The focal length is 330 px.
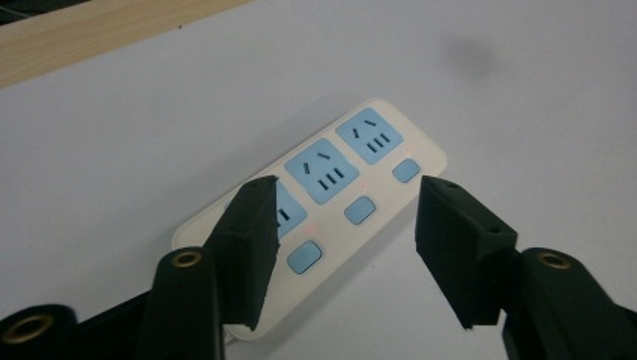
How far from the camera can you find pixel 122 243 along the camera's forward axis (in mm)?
192

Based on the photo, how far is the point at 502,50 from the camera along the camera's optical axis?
0.310 metres

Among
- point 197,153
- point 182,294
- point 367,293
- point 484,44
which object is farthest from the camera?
point 484,44

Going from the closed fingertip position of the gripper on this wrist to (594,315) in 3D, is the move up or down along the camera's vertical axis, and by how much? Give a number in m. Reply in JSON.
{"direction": "down", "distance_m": 0.016}

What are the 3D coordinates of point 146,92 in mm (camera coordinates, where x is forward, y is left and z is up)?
(242, 128, 65)

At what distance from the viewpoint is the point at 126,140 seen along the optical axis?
22.2 centimetres

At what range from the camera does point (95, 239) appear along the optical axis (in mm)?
191

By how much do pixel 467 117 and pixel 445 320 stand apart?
161 mm

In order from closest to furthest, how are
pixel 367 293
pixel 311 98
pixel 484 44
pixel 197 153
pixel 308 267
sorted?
1. pixel 308 267
2. pixel 367 293
3. pixel 197 153
4. pixel 311 98
5. pixel 484 44

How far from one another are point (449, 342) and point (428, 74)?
0.212 meters

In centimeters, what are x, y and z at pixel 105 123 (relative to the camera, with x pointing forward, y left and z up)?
(22.6, 14.8, 3.9)

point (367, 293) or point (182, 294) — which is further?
point (367, 293)

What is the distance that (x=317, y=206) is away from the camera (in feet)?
0.605

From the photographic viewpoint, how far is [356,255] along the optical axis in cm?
20.5

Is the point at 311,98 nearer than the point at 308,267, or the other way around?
the point at 308,267

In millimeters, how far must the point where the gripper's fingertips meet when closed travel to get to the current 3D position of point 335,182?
80

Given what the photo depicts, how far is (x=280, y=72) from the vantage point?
0.872ft

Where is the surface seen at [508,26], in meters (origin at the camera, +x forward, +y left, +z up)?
(0.328, -0.195, 0.156)

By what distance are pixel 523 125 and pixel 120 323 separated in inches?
11.99

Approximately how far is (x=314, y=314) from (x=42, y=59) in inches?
10.73

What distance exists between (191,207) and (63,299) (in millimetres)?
81

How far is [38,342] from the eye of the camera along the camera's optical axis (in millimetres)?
51

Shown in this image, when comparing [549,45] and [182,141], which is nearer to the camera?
[182,141]

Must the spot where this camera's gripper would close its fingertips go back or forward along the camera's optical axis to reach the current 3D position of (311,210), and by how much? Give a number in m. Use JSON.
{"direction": "forward", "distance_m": 0.070}

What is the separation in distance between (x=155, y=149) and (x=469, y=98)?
0.827 feet

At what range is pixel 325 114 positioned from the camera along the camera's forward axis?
252 millimetres

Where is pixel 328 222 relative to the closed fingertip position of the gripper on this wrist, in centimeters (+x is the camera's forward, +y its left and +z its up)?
(6.9, 0.4, -1.7)
